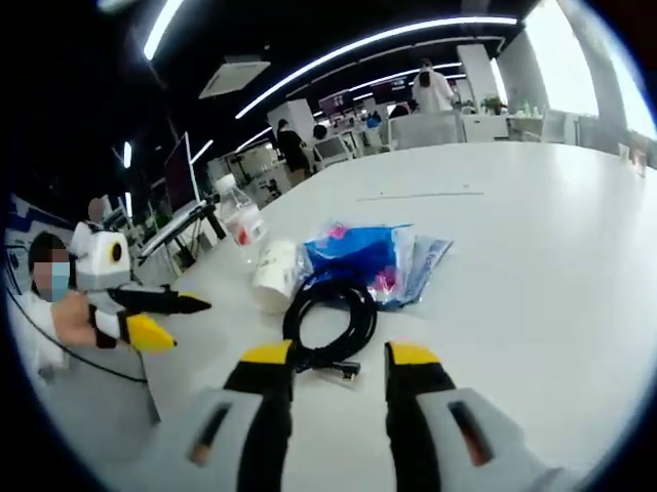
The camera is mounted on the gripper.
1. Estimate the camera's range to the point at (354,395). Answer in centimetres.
14.4
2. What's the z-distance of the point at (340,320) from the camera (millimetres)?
221
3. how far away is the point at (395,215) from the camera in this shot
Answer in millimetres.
377
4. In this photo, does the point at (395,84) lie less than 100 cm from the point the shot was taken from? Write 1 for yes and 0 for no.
0
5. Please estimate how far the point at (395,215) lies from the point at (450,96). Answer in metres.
2.440
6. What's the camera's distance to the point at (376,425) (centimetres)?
11.6
